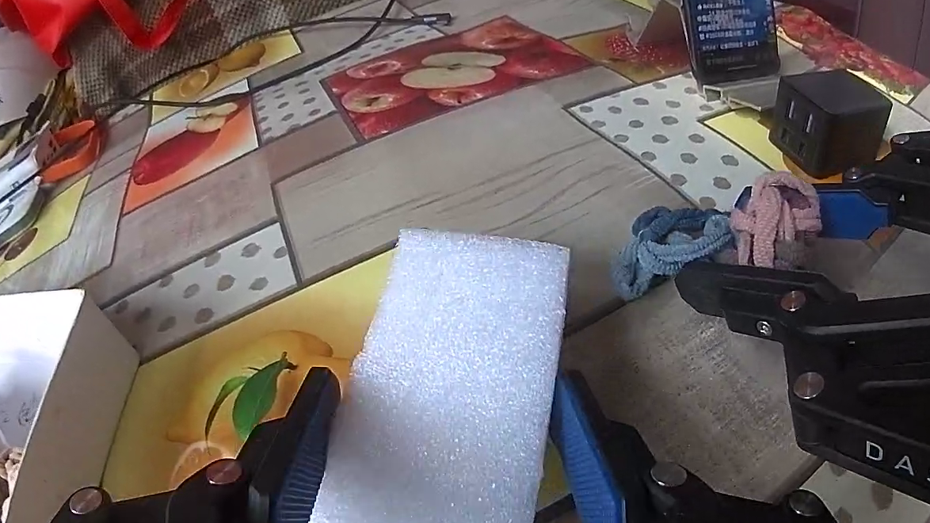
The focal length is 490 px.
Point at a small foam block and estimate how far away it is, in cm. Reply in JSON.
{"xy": [438, 433], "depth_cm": 10.4}
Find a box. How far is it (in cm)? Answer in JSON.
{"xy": [37, 348], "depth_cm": 17.4}
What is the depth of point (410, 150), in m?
0.243
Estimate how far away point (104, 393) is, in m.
0.149
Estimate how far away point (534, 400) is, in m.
0.107
